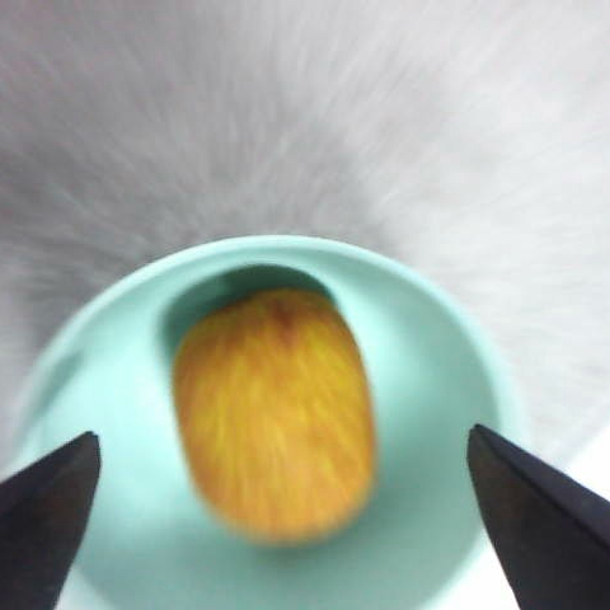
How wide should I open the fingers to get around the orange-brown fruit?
The orange-brown fruit: about 5.2 cm.
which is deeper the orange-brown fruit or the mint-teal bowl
the mint-teal bowl
